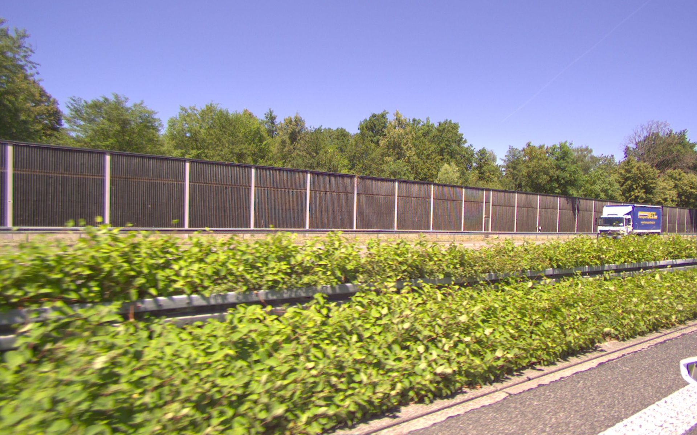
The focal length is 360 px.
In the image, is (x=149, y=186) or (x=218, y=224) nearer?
(x=149, y=186)

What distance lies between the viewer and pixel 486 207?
3602 centimetres

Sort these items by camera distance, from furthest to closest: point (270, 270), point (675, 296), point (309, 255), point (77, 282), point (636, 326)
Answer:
point (675, 296), point (636, 326), point (309, 255), point (270, 270), point (77, 282)

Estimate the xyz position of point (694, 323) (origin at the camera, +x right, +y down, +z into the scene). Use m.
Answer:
(5.35, 1.55, 5.58)

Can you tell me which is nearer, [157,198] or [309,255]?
[309,255]

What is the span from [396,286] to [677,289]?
18.5 ft

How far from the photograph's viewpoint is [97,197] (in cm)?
1958

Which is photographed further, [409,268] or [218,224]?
[218,224]

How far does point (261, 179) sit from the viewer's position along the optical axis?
24.2 metres

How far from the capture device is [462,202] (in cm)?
3418

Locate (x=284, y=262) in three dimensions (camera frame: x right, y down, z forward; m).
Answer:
(-0.72, 0.44, 3.89)

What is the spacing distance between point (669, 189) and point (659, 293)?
77.8m

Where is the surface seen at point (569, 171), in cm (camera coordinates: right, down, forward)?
(2585, -553, 4234)

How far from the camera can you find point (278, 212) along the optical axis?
2484cm

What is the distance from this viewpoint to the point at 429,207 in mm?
31981

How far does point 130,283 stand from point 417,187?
96.7 ft

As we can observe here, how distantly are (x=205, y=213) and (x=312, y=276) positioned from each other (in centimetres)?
2055

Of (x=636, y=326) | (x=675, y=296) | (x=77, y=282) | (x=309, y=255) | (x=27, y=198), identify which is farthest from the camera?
(x=27, y=198)

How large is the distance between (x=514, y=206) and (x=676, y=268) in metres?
31.9

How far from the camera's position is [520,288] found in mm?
5578

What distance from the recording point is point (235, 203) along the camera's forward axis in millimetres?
23322

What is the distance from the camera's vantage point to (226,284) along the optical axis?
355 centimetres

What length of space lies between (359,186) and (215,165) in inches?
425
